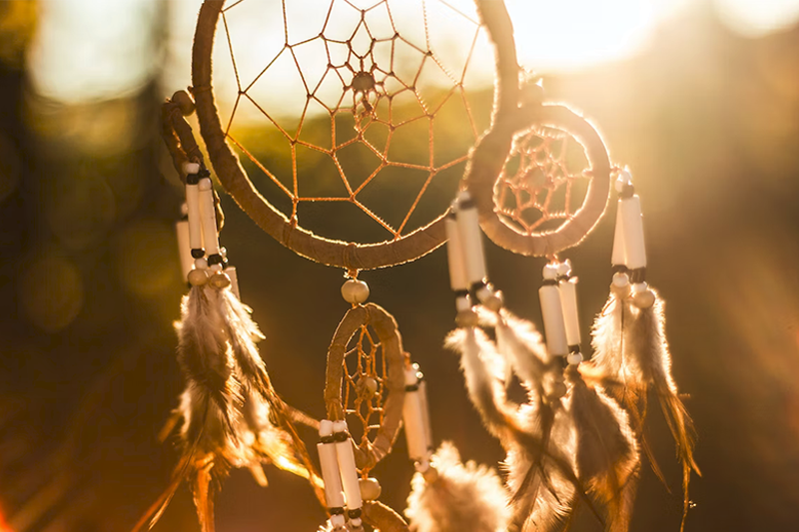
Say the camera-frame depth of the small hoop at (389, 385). 34.3 cm
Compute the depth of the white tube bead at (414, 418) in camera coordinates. 33.8 cm
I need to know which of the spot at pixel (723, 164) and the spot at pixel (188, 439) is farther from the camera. The spot at pixel (723, 164)
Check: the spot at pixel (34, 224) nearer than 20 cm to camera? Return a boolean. False
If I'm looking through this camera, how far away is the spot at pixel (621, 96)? 48.0 cm
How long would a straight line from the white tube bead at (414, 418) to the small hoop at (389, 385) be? 1.6 cm
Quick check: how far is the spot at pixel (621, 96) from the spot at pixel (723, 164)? 6.6 cm
